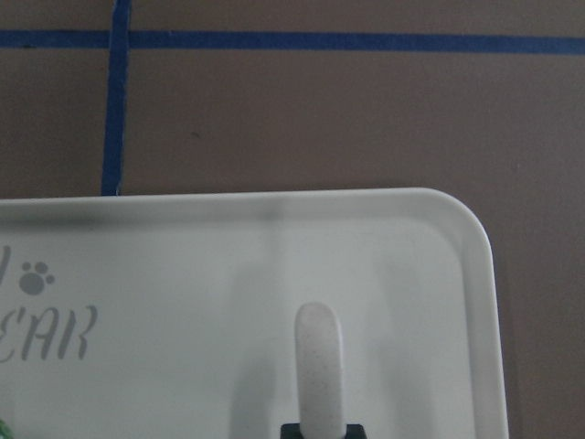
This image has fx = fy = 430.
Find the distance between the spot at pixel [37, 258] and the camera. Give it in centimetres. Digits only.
20.0
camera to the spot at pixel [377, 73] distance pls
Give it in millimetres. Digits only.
222
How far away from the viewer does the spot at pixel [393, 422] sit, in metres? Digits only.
0.195
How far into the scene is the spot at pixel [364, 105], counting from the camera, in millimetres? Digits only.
219
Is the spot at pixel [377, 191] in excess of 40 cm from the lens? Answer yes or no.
No
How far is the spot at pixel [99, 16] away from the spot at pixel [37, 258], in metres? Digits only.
0.128
